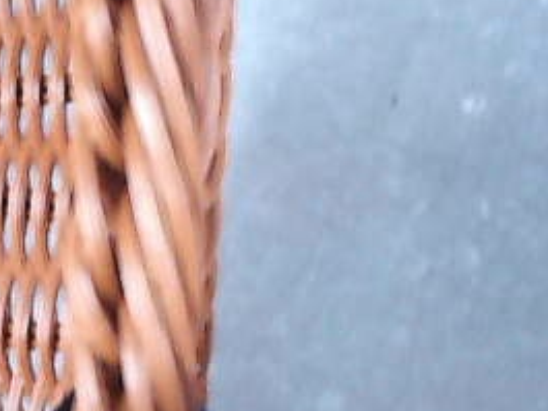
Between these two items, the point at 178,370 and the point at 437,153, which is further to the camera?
the point at 437,153

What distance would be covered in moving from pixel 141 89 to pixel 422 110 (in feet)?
1.427

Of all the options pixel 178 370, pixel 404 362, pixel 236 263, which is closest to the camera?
pixel 178 370

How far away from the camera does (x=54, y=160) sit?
0.160m

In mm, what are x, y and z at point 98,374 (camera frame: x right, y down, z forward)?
(-17, 17, 89)

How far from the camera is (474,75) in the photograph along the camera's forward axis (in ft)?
1.705

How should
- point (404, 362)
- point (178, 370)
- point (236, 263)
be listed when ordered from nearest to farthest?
1. point (178, 370)
2. point (404, 362)
3. point (236, 263)

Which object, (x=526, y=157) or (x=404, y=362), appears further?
(x=526, y=157)

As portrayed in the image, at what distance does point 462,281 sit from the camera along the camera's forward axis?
1.522 feet

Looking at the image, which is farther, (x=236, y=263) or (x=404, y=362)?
(x=236, y=263)

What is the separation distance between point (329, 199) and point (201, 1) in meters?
0.403

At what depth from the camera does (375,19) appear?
0.543 meters

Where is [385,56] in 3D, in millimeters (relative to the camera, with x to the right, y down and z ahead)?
(60, -82, 530)

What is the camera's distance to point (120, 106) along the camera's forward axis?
91 mm

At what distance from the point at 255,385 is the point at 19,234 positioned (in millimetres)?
298

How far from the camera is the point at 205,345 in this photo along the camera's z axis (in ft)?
0.323

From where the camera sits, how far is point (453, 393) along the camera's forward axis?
1.440ft

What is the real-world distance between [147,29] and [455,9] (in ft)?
1.562

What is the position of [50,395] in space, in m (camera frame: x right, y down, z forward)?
(-0.039, 0.033, 0.158)

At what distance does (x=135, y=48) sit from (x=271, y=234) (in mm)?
396

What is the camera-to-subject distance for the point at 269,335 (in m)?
0.458

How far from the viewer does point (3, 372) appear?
0.163m

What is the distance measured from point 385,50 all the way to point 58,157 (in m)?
0.393
